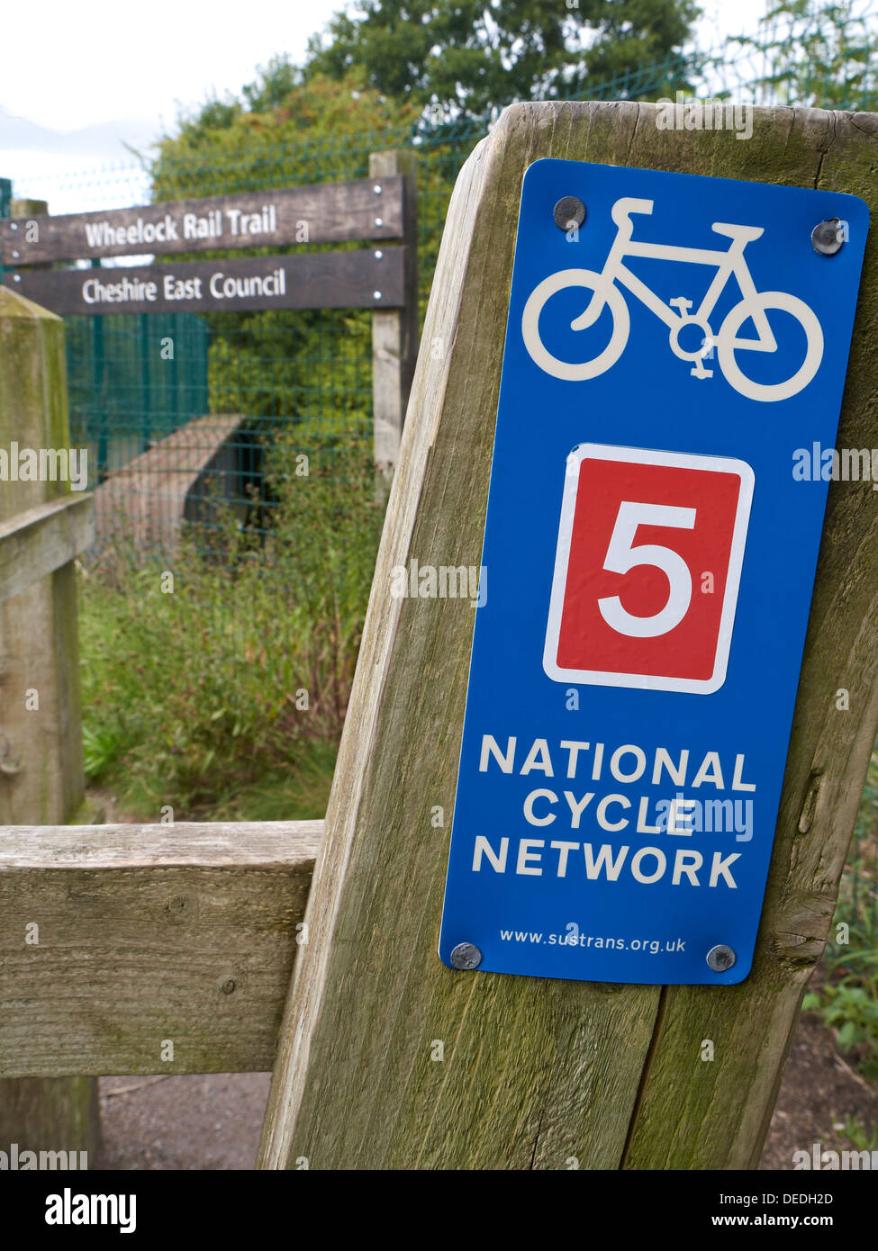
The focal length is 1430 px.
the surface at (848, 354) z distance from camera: 51.3 cm.
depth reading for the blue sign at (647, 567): 51.4 cm.
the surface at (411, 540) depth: 51.6 cm.
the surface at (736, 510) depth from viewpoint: 51.2 cm.
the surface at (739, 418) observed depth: 50.8 cm.
